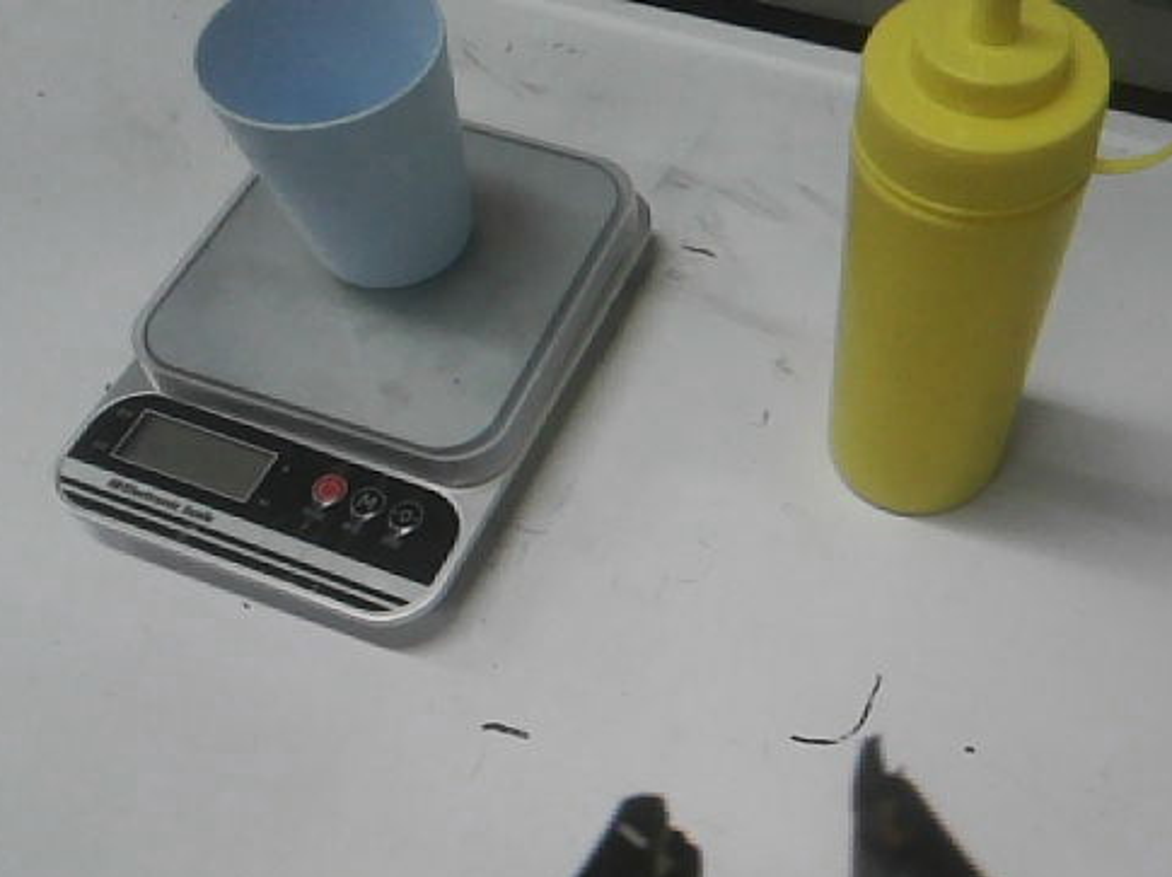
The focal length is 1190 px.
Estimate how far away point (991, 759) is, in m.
0.377
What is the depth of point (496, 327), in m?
0.412
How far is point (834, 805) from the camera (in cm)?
36.9
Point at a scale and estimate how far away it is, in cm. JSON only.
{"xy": [312, 440], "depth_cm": 41.2}
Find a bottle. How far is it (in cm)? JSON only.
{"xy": [984, 95], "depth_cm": 27.7}
